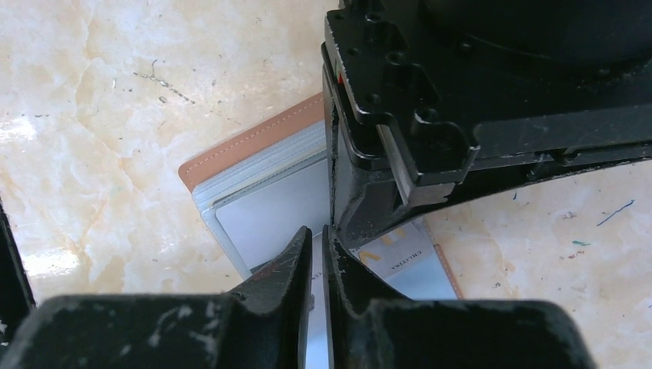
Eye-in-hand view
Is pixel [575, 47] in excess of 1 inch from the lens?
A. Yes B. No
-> A
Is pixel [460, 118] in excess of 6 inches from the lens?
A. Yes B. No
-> B
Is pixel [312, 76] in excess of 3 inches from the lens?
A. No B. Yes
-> B
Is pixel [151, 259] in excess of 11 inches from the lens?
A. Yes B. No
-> B
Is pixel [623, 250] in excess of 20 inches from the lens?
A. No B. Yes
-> A
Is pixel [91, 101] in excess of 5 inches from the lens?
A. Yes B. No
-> A
